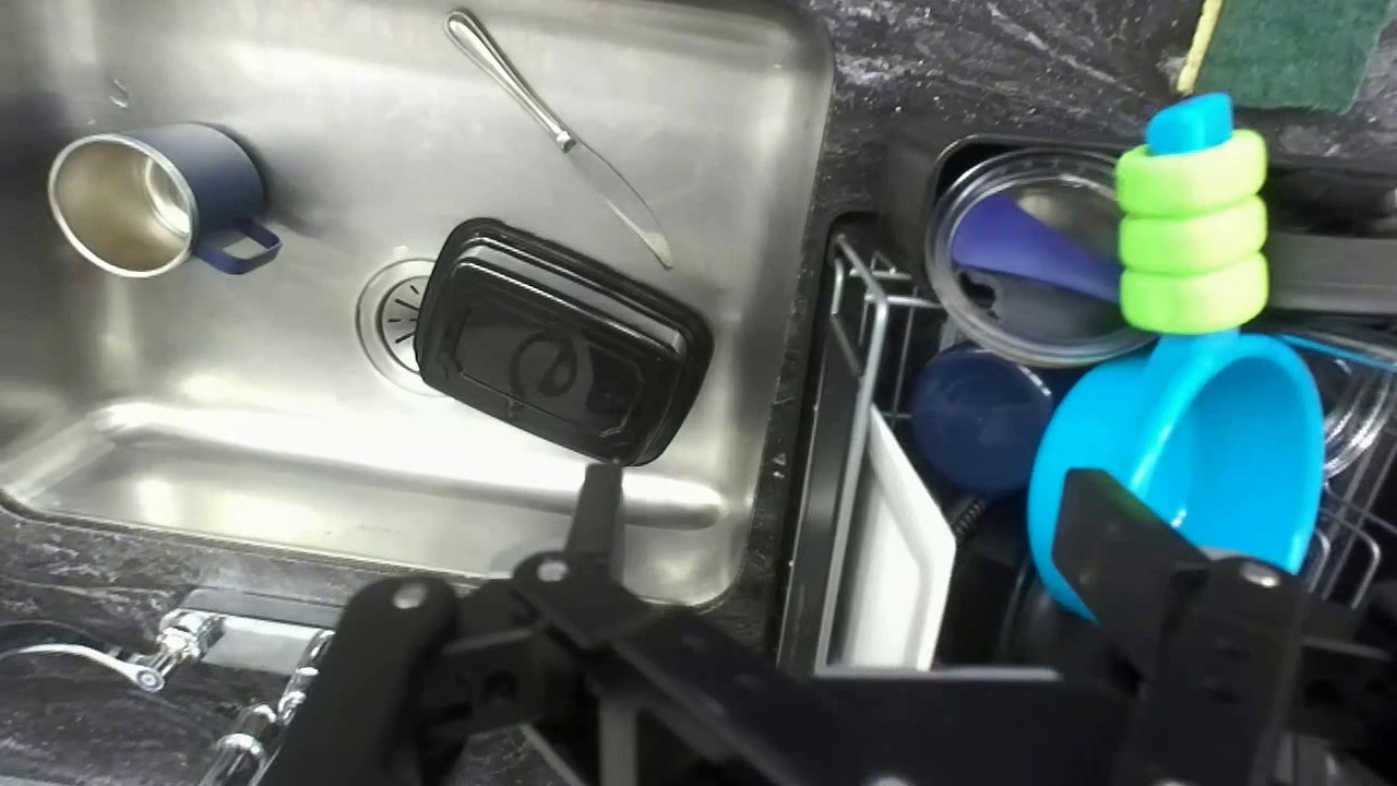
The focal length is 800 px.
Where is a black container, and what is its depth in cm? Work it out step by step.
Location: (557, 344)
Edge pixels: (430, 290), (693, 402)
Apparent size = √((693 - 430)² + (402 - 290)²) = 286 px
Real size ≈ 21.2 cm
Distance = focal length × real size / apparent size = 800 × 21.2 / 286 = 59.3 cm
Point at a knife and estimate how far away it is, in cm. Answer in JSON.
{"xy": [563, 138], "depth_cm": 56.3}
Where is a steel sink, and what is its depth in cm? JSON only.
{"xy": [307, 78], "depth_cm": 55.7}
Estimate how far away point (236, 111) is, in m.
0.568
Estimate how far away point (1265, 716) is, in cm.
8.1
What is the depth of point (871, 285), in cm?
31.4
